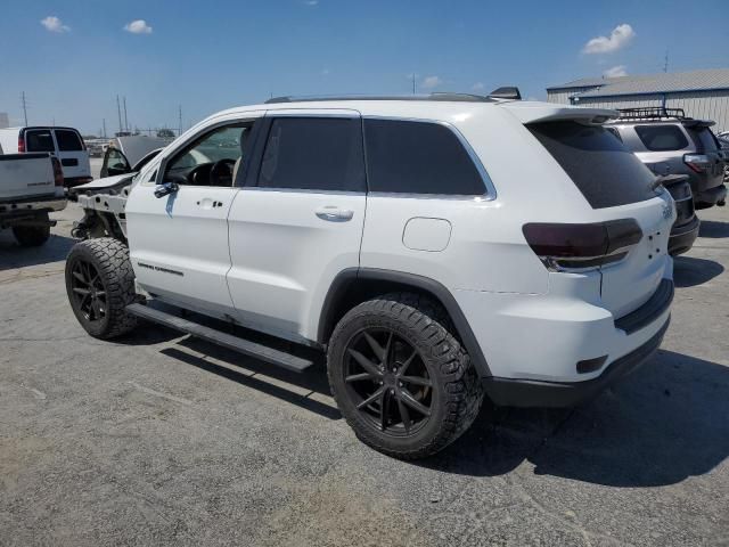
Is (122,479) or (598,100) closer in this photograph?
(122,479)

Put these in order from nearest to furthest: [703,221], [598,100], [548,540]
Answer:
[548,540], [703,221], [598,100]

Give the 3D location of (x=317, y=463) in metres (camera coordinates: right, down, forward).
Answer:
(-0.25, 1.01, 3.22)

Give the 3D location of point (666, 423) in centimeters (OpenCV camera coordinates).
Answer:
(182, 90, 362)

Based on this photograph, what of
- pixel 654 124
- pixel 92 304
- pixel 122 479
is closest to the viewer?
pixel 122 479

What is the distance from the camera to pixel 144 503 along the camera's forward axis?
2881 mm

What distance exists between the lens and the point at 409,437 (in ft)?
10.3

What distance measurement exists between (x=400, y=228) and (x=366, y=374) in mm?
837

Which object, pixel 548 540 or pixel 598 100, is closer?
pixel 548 540

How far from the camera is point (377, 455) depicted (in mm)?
3309

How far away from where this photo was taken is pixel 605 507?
2801 mm

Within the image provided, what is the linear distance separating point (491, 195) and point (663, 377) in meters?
2.36

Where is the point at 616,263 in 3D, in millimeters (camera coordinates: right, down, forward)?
(1187, -46, 2834)

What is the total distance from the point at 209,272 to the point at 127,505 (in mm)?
1650

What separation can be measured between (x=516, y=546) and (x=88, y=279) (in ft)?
13.6

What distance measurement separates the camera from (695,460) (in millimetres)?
3201

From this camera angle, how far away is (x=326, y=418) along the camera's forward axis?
3734 millimetres

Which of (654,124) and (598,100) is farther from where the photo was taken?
(598,100)

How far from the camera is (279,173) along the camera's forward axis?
374 centimetres

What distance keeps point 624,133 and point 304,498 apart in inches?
336

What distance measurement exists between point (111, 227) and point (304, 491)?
3.52 m

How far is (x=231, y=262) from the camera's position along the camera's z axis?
3939mm

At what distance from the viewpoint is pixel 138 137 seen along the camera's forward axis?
12250 millimetres
